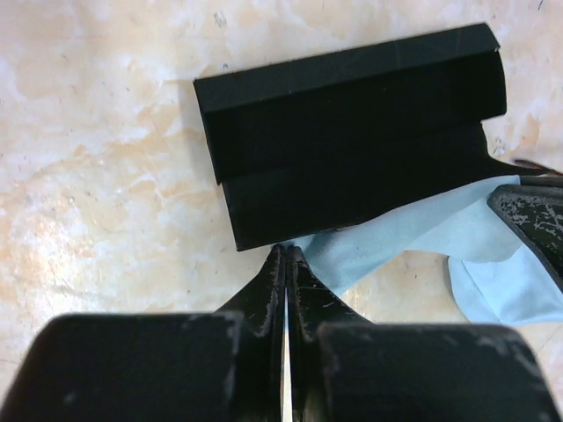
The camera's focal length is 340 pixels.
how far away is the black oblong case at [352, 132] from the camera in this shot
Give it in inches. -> Close to 7.7 in.
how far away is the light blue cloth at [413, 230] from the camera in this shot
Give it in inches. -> Close to 6.1 in.
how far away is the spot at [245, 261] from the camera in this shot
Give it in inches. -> Close to 7.8 in.
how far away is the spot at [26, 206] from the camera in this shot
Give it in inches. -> Close to 6.9 in.
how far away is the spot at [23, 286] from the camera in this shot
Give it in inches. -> Close to 7.0 in.
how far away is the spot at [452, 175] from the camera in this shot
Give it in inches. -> Close to 8.1 in.
